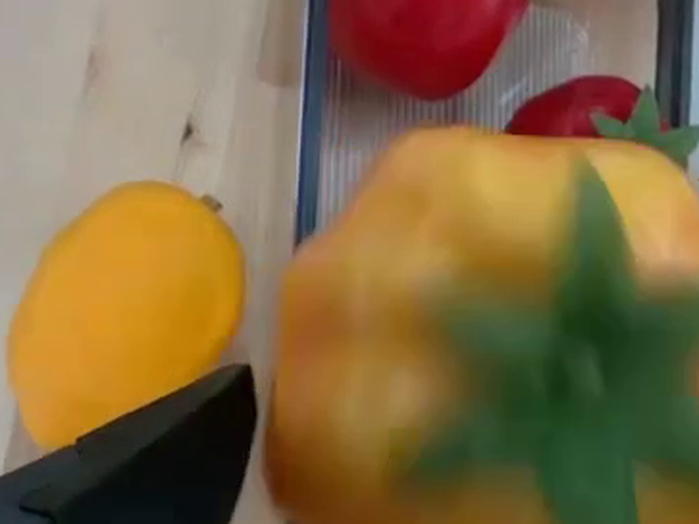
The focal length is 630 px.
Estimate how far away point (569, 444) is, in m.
0.081
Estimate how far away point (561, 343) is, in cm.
8.3
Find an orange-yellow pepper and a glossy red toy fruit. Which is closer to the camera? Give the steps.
Orange-yellow pepper: pixel (517, 463), depth ≈ 8.1 cm
Glossy red toy fruit: pixel (430, 0), depth ≈ 17.9 cm
Compare the depths: 8.1 < 17.9
Answer: orange-yellow pepper
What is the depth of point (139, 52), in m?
0.206
